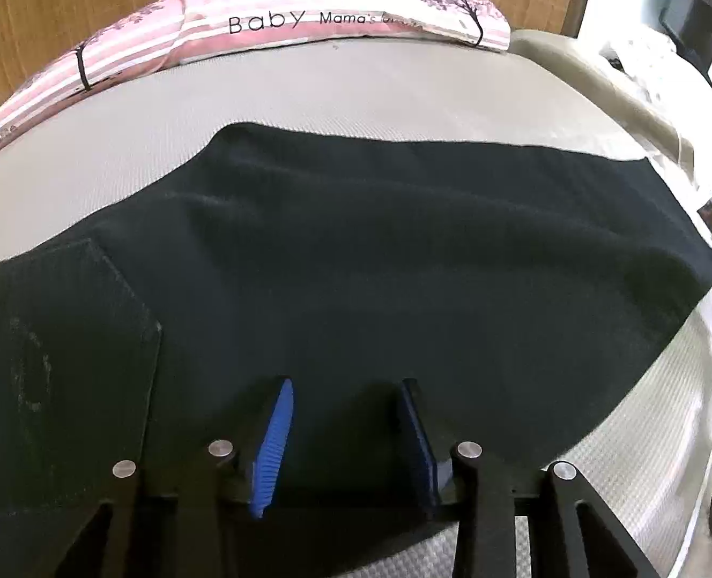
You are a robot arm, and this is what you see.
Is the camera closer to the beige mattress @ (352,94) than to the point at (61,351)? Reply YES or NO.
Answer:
NO
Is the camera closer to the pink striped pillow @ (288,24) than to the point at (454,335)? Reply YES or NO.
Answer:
NO
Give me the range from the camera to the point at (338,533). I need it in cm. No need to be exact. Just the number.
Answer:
9
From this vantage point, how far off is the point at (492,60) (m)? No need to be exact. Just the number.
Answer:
0.41
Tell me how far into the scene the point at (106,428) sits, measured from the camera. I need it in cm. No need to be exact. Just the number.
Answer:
10
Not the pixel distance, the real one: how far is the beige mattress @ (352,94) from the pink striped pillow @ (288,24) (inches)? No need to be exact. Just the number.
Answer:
7
